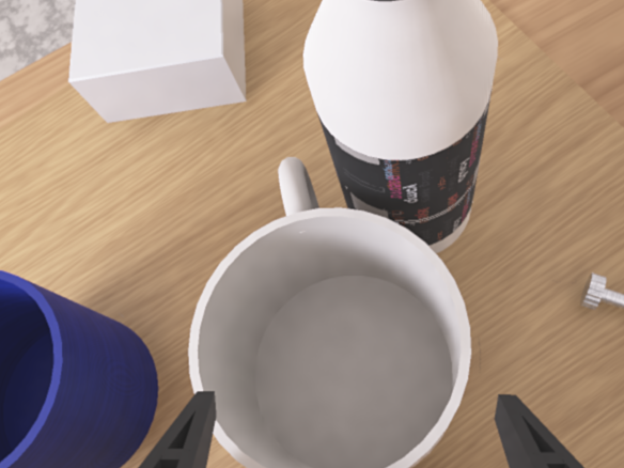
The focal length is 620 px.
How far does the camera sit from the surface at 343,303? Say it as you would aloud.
Two hundred seventy-three millimetres

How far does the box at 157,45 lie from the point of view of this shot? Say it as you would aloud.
Two hundred ninety-five millimetres

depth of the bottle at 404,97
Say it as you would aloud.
One hundred sixty-four millimetres

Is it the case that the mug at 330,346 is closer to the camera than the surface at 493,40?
No

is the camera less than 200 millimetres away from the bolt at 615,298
No

